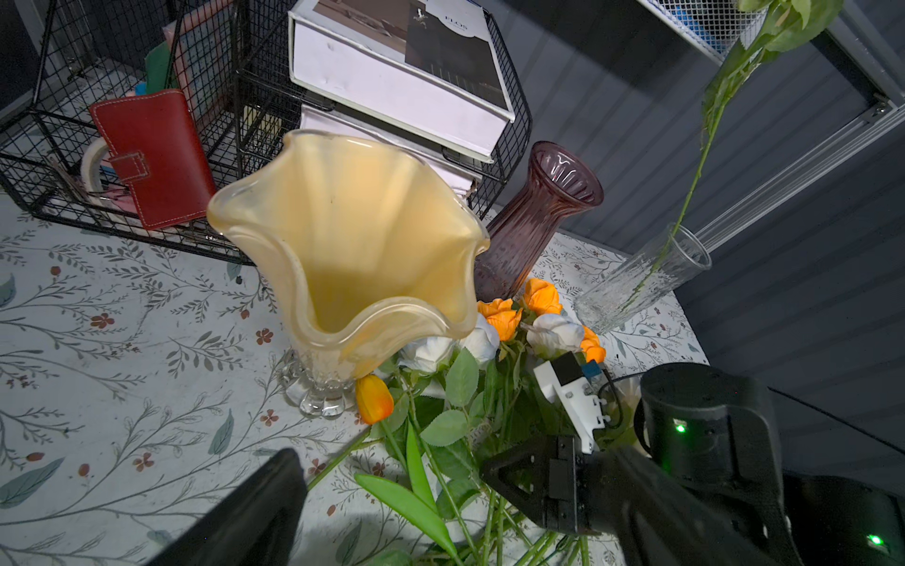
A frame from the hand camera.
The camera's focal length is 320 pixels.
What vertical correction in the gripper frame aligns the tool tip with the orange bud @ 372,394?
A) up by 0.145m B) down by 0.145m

B)

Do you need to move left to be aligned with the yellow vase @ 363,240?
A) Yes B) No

A)

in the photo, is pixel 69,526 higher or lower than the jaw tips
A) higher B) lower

B)

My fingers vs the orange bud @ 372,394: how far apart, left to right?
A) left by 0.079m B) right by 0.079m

A)

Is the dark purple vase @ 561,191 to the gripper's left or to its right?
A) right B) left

A)

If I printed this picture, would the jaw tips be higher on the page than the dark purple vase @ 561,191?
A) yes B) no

B)

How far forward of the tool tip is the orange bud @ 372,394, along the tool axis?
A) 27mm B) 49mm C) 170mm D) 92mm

C)

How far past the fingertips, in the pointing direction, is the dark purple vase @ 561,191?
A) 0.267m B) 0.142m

A)

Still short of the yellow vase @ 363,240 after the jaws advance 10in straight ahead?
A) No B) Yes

A)

